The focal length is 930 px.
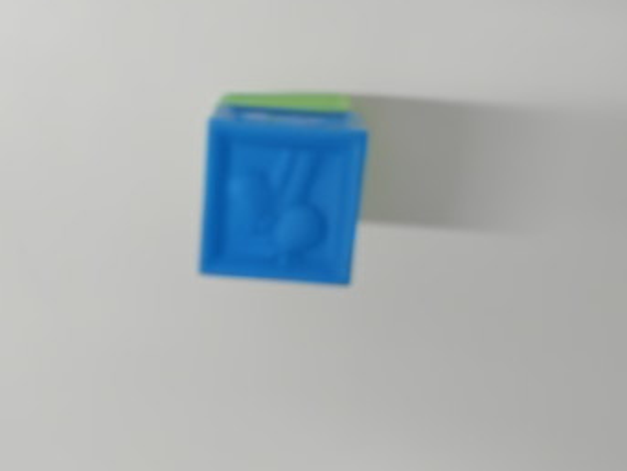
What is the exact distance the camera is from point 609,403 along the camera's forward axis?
443 mm

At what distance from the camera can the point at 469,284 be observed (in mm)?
428

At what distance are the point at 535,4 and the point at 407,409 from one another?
19.1 centimetres

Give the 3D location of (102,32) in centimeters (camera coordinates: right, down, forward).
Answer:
(-9.0, -8.6, 39.8)

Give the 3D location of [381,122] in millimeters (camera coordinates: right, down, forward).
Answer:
(30, -49, 409)

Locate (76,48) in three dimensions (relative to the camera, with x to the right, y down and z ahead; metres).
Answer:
(-0.101, -0.080, 0.400)

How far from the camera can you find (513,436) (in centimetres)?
44.7

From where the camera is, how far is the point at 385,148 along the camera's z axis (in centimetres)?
41.2

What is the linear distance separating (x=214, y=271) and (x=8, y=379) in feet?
0.563

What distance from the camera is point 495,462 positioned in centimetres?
45.0

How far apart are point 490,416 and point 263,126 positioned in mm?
208

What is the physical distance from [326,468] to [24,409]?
5.81 inches

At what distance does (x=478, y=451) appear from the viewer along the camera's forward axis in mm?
448

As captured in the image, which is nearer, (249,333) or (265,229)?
(265,229)

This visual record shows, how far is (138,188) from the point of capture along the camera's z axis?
0.415 metres

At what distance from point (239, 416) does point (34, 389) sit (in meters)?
0.098

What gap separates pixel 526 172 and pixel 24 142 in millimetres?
221

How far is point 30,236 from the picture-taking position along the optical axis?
41.9 cm

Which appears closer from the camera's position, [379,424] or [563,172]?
[563,172]

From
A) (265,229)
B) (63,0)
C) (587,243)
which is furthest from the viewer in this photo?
(587,243)

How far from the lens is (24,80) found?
0.403 metres

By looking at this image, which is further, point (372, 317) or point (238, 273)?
point (372, 317)

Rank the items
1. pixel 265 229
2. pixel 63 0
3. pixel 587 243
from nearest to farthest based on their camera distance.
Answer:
pixel 265 229, pixel 63 0, pixel 587 243
